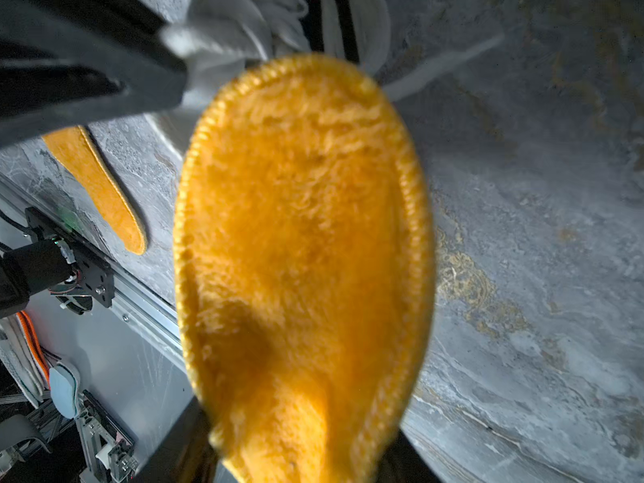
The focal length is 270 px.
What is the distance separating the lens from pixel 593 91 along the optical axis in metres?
0.13

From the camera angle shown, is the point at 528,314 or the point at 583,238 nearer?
the point at 583,238

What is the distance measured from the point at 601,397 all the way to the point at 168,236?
0.34 m

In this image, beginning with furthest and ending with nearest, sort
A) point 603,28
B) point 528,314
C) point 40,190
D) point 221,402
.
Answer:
point 40,190, point 528,314, point 603,28, point 221,402

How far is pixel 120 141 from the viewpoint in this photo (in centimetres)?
23.8

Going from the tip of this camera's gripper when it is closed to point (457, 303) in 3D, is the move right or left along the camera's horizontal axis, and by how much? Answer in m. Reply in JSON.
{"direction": "right", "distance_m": 0.096}

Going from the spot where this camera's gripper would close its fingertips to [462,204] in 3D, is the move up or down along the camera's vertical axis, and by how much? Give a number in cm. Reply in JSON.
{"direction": "up", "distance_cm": 6.9}

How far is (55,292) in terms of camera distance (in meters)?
0.35

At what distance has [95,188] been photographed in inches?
10.74

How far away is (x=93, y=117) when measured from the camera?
0.07m

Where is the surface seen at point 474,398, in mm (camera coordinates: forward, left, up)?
(205, -103, -101)

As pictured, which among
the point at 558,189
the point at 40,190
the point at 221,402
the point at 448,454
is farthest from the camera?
the point at 40,190

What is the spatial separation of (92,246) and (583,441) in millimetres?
504

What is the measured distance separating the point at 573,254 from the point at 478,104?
87 millimetres

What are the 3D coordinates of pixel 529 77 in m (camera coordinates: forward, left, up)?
(0.138, -0.094, 0.071)

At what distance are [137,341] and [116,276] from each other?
9.6 centimetres

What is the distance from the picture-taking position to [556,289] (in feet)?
0.54

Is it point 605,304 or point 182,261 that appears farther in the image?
point 605,304

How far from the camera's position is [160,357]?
0.35 metres

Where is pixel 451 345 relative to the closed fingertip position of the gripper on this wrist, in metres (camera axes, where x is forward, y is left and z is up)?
(0.101, -0.097, -0.016)

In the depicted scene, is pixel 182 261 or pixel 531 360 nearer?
pixel 182 261

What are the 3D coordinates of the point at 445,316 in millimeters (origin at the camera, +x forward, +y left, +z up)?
(191, -79, -45)

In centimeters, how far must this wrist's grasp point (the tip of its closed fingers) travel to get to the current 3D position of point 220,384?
2.7

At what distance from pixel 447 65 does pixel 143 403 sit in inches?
22.54

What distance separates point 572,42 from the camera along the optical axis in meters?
0.13

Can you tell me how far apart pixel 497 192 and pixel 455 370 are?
11.6 cm

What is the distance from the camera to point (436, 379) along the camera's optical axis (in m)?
0.21
